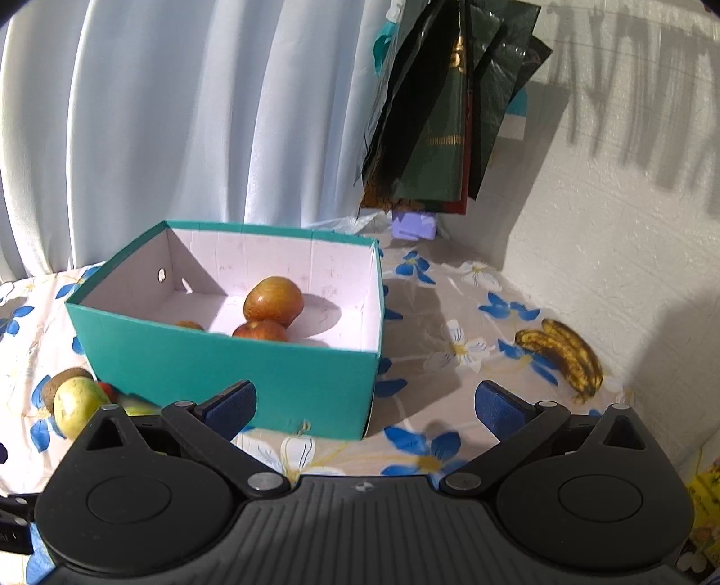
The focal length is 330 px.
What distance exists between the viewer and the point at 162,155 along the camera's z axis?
0.457 m

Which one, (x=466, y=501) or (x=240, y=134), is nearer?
(x=466, y=501)

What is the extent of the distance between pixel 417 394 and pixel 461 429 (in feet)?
0.196

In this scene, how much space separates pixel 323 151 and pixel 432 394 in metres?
0.475

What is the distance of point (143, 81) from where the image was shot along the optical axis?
0.357m

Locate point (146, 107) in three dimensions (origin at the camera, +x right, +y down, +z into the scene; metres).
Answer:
(-0.354, -0.317, 0.389)

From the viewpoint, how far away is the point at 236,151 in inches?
20.65

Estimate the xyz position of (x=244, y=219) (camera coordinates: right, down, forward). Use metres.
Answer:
(-0.235, -0.163, 0.614)

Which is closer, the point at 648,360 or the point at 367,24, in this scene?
the point at 648,360

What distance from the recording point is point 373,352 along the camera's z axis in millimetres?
228

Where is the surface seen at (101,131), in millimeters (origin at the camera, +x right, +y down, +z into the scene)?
(-418, -272, 355)

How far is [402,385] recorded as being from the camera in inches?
13.78

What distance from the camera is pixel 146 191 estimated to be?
1.548ft

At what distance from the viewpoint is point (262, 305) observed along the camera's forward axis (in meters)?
0.336

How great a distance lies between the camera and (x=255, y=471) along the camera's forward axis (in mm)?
59

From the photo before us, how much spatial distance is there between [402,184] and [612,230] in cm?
33.7

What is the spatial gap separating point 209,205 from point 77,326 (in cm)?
39.1

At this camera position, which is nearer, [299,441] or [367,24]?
[299,441]

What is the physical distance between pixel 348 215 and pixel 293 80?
313 millimetres

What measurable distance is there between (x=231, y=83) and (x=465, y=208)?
432 mm

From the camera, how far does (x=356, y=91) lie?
0.535m

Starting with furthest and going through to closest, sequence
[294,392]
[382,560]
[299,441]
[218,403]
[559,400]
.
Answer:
[559,400] > [299,441] > [294,392] > [218,403] > [382,560]

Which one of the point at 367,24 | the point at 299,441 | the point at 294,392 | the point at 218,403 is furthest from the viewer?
the point at 367,24
